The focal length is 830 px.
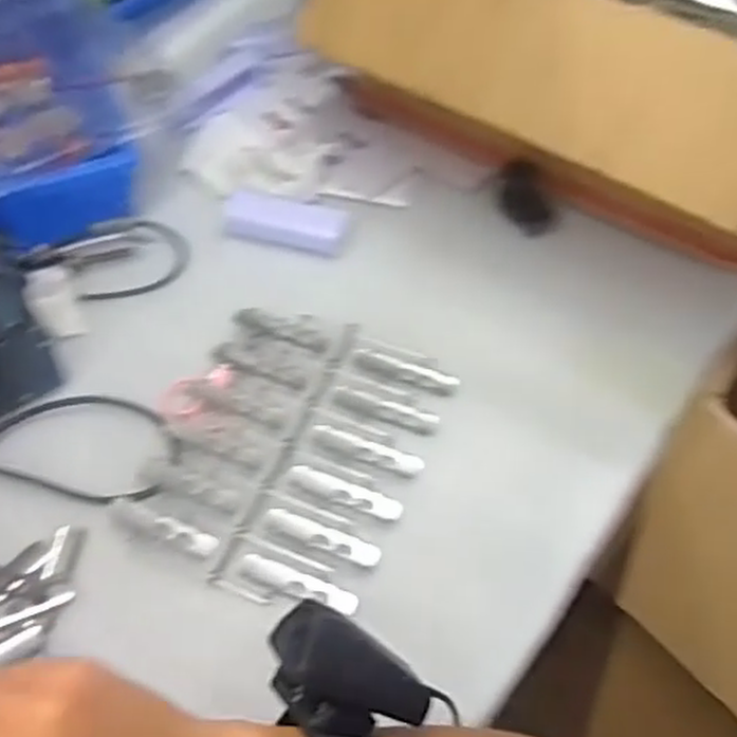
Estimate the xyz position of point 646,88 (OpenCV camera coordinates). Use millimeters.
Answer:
(182, -181, 617)

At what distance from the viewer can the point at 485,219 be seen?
745 millimetres

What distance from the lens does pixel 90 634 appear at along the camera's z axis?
19.54 inches

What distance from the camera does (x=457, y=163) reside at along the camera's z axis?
77.6 cm

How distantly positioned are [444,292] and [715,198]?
0.674ft

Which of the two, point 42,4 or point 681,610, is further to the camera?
point 42,4

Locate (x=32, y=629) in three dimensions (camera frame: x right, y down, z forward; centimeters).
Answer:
(-21.8, 16.8, 49.4)

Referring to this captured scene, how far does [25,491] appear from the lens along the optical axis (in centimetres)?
55.2

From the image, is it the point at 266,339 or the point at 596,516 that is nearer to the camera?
the point at 596,516

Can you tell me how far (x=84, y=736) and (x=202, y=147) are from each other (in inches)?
25.68

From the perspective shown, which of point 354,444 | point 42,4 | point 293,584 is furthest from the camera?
point 42,4

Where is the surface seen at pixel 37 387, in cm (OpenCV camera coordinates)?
(-24.9, 1.6, 60.1)

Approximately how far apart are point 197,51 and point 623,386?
51.1 cm

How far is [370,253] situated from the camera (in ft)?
2.371

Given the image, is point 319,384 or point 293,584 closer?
point 293,584

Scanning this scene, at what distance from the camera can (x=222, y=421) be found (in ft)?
1.997

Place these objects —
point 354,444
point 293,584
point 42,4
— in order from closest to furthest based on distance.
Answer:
point 293,584 < point 354,444 < point 42,4

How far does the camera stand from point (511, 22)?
654 mm

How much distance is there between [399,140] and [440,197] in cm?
7.5

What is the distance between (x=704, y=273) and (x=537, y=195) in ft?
0.481

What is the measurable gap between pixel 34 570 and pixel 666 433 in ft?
1.489

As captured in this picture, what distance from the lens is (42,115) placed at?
26.82 inches

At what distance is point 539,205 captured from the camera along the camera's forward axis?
735 mm
